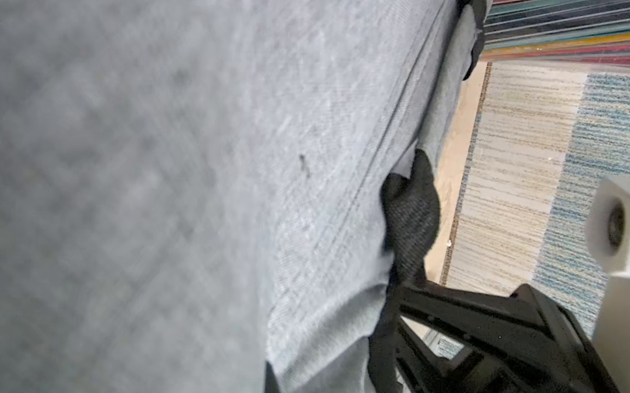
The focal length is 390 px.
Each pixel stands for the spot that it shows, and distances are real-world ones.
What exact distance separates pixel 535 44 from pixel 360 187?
0.355 meters

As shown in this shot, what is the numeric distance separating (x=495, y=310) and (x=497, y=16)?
31.2 cm

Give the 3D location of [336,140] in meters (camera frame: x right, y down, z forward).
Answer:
(0.005, -0.014, 0.108)

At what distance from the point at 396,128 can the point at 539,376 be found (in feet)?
0.374

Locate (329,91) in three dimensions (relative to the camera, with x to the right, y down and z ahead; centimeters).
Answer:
(0.3, -2.5, 9.8)

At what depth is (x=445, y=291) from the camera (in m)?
0.215

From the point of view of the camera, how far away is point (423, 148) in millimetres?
200

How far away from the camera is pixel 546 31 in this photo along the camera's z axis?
0.400m

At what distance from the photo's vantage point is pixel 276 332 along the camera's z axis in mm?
105

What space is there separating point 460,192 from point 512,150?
99mm

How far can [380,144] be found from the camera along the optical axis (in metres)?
0.146

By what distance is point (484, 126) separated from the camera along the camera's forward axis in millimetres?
686

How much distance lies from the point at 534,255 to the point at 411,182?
0.590 m

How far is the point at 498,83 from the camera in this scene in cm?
66.2

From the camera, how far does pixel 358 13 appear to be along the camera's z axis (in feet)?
0.338

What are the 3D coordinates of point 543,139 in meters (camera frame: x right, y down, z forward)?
(0.327, -0.083, 0.647)

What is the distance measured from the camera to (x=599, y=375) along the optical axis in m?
0.199

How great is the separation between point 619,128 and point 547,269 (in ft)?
0.693
